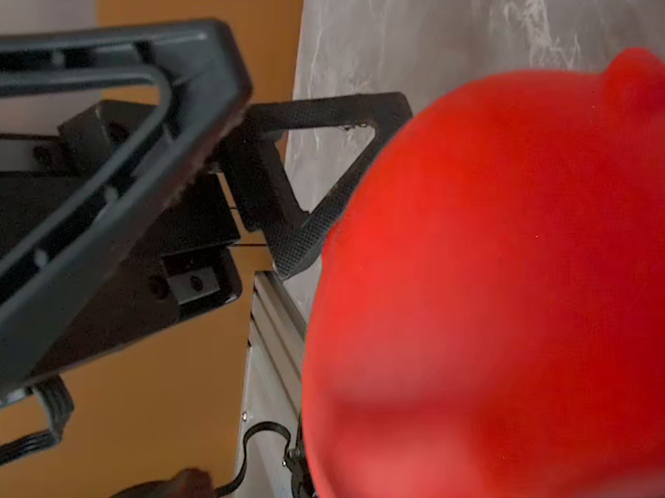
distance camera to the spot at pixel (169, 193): 10.9cm
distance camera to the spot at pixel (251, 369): 65.9cm
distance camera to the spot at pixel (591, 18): 16.5cm
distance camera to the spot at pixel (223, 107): 10.2cm
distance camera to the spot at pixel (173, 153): 10.4cm
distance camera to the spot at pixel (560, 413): 7.5cm
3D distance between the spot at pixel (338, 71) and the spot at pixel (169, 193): 31.6cm
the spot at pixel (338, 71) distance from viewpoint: 40.2cm
